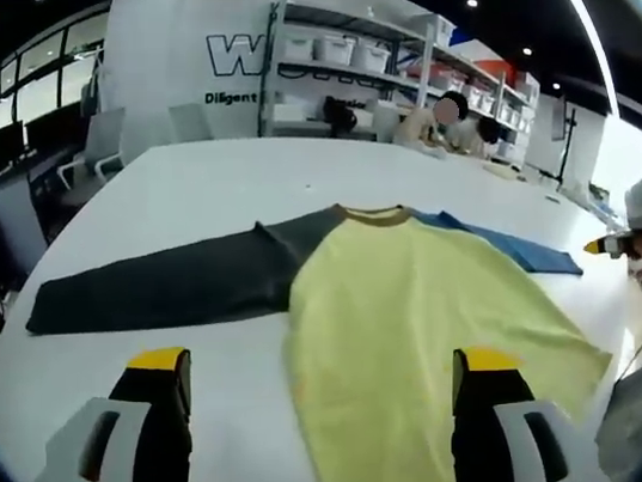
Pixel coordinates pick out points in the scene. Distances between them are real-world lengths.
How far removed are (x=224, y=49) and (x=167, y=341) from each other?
105.32 inches

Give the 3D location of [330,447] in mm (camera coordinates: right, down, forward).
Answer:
(5, 124, 115)

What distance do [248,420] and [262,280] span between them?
0.135 metres

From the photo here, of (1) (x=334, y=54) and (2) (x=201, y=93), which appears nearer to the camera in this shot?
(1) (x=334, y=54)

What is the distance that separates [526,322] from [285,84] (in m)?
2.708

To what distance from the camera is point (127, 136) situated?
168.4 cm

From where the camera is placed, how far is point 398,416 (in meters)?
0.134

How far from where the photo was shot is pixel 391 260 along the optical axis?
0.289m

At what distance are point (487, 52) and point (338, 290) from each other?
4.910 metres

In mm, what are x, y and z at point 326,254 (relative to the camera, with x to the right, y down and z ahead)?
(7, 15, 286)

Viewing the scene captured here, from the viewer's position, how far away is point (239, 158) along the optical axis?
0.639m

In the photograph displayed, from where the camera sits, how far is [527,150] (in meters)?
3.492

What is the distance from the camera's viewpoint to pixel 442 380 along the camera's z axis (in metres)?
0.158

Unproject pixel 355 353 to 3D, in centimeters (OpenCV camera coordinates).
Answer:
(2.6, 8.5, 17.9)

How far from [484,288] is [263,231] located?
0.283m

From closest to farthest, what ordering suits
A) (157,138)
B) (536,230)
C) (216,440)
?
(216,440), (536,230), (157,138)

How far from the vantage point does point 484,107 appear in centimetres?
257.2

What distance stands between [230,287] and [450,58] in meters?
3.377

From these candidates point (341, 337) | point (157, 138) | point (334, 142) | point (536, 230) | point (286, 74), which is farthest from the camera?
point (286, 74)

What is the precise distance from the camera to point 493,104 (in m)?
2.593

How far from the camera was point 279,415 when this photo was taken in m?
0.134

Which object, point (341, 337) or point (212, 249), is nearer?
point (341, 337)
